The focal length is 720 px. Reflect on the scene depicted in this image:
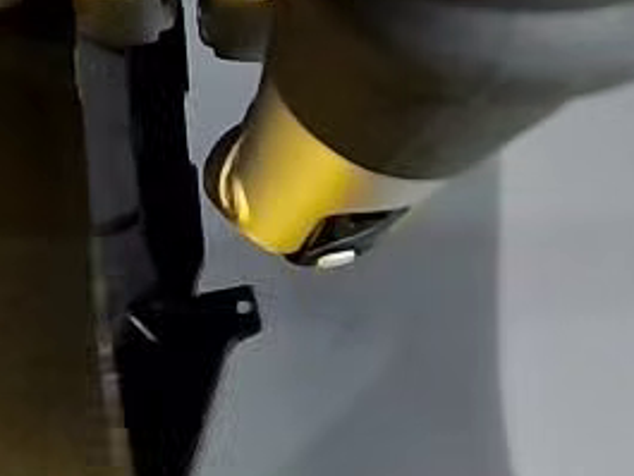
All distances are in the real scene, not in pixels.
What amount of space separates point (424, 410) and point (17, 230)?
1.916 ft

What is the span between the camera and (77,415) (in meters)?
0.110

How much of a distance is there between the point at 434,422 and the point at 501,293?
0.407ft

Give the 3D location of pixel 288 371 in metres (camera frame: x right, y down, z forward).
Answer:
(-0.027, 0.112, 0.640)

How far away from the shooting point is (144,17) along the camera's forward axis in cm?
10.0

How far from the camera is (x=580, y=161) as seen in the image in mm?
689

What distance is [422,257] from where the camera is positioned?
663 mm

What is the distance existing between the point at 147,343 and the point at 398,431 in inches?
19.37

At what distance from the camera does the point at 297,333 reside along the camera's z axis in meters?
0.644

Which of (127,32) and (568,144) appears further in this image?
(568,144)

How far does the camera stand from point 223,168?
10.6 centimetres

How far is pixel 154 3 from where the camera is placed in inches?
3.91

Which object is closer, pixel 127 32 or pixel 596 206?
pixel 127 32

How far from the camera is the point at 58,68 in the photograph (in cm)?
9.3

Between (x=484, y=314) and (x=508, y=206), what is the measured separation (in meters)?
0.098

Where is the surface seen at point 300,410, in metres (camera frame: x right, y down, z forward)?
(-0.017, 0.142, 0.638)

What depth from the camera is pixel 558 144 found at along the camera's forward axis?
0.689 m

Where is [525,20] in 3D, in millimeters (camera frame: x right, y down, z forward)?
(18, -20, 66)

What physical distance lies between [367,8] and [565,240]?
2.135 feet

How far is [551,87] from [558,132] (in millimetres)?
652
